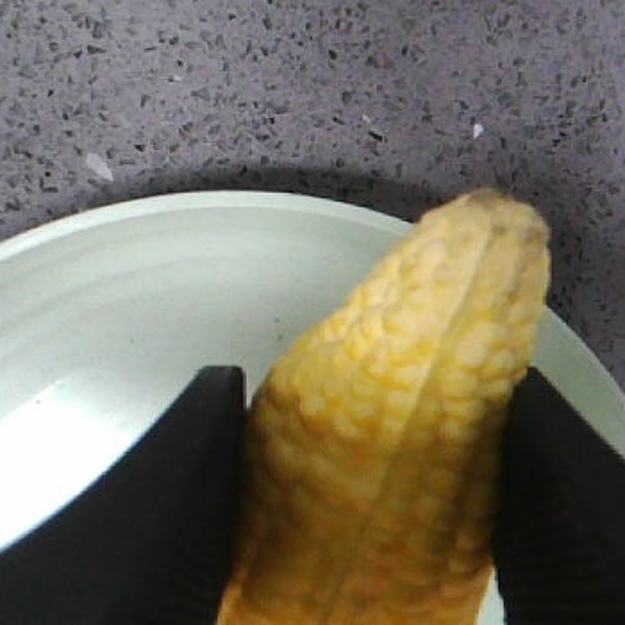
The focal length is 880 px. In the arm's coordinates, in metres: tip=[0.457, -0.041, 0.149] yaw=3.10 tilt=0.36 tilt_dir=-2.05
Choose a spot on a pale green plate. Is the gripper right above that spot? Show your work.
Pale green plate: pixel (6, 383)
Going straight down, the gripper lands at: (375, 430)
Error right in the image: about -0.065 m
Error up in the image: about -0.011 m (as if seen from straight overhead; perspective puts the point's pixel above the landing spot)
Image right, in the arm's axes = (cos(yaw), sin(yaw)) = (cos(3.10), sin(3.10)) = (-0.999, 0.042)
Image up, in the arm's axes = (-sin(yaw), cos(yaw)) = (-0.042, -0.999)
Move = error right * image right + error up * image up = -0.065 * (-0.999, 0.042) + (-0.011) * (-0.042, -0.999) = (0.065, 0.008) m
New position = tip + move = (0.457, -0.041) + (0.065, 0.008) = (0.522, -0.033) m
Distance to move = sqrt(0.065^2 + 0.008^2) = 0.065 m
Lined up (within 0.02 m)? 0.065 >= 0.02, so no
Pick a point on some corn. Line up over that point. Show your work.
Corn: pixel (363, 565)
Going straight down, the gripper lands at: (375, 430)
Error right in the image: about -0.005 m
Error up in the image: about -0.010 m
Image right, in the arm's axes = (cos(yaw), sin(yaw)) = (cos(3.10), sin(3.10)) = (-0.999, 0.042)
Image up, in the arm's axes = (-sin(yaw), cos(yaw)) = (-0.042, -0.999)
Move = error right * image right + error up * image up = -0.005 * (-0.999, 0.042) + (-0.010) * (-0.042, -0.999) = (0.005, 0.010) m
New position = tip + move = (0.457, -0.041) + (0.005, 0.010) = (0.462, -0.031) m
Distance to move = sqrt(0.005^2 + 0.010^2) = 0.011 m
Lined up already (within 0.02 m)? 0.011 < 0.02, so yes
